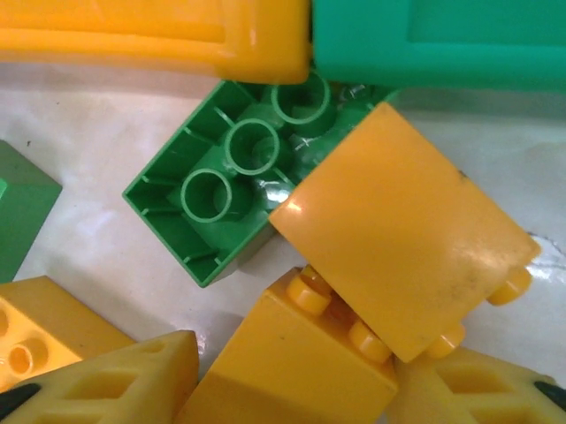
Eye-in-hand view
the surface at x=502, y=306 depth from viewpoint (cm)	8.8
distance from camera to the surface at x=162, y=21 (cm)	6.8
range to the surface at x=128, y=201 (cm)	8.6
